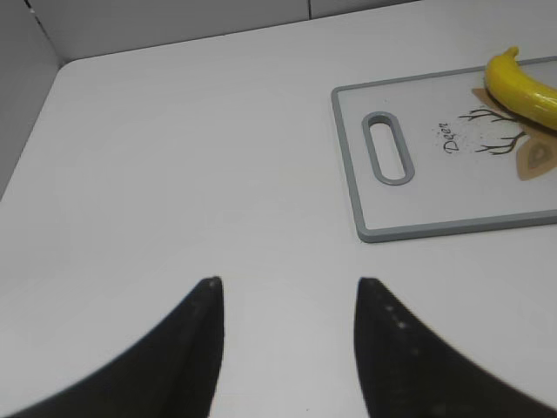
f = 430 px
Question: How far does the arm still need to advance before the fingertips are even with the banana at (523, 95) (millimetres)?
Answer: ~338 millimetres

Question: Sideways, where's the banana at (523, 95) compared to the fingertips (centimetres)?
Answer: right 23.7 centimetres

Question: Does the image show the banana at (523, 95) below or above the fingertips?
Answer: above

